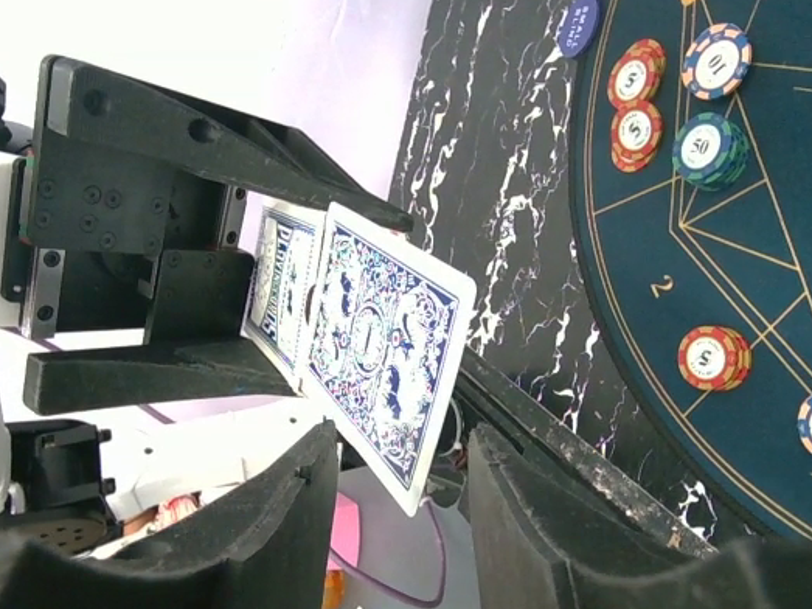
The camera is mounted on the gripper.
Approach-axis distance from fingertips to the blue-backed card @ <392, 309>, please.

3.6 centimetres forward.

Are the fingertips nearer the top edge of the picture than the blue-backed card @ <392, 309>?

No.

